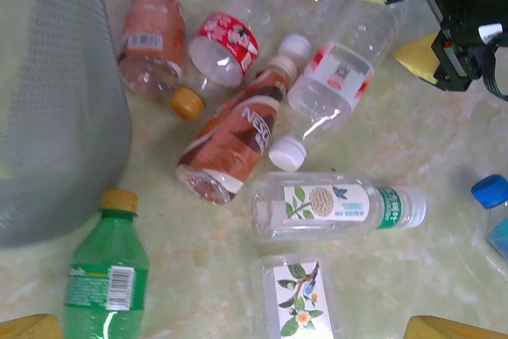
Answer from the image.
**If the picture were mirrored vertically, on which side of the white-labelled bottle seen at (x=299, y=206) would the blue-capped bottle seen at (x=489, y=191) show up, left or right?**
right

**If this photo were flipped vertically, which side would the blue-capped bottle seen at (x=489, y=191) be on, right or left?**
right

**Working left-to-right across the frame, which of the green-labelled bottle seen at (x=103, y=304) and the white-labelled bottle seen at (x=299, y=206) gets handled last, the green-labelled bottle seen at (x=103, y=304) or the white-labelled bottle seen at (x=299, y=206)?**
the white-labelled bottle

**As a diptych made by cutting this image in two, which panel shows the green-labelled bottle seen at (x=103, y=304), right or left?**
left

